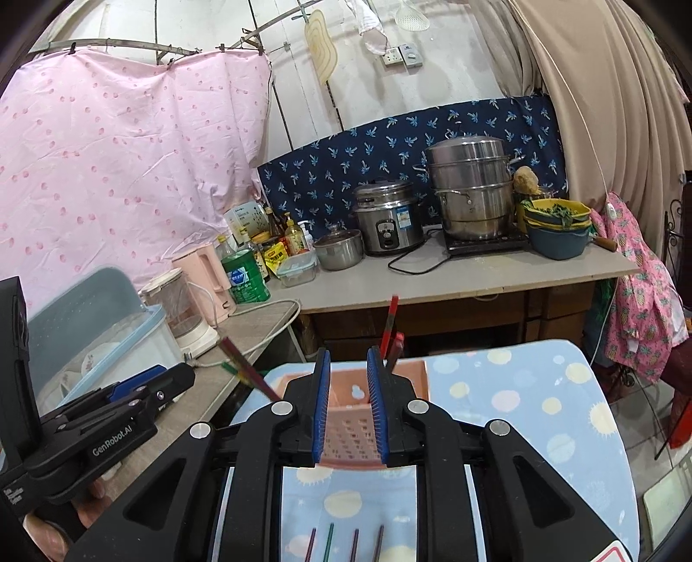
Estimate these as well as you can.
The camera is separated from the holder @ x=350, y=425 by 27.6 cm.
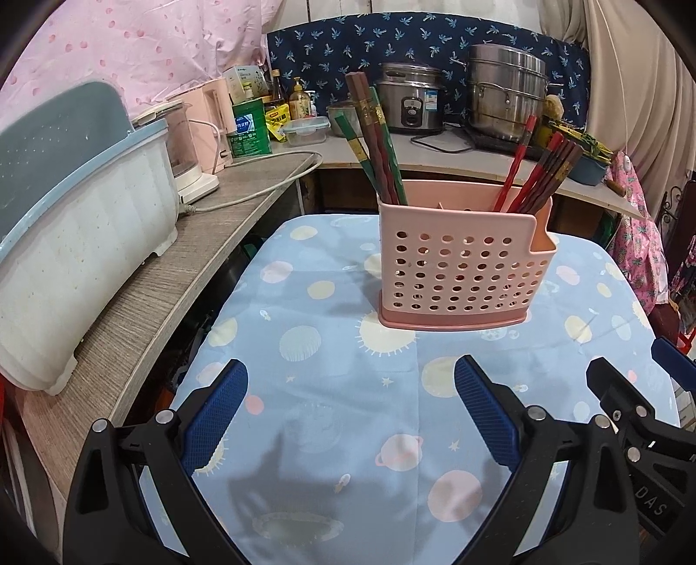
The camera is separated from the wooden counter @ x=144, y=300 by 26.1 cm.
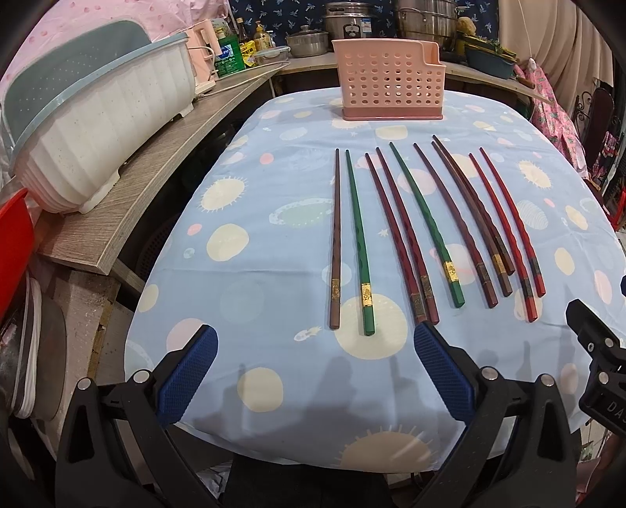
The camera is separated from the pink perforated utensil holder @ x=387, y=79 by 29.7 cm.
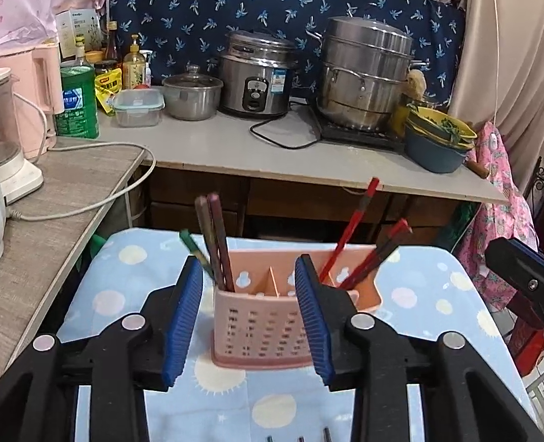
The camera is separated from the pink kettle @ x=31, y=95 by 44.8 cm.
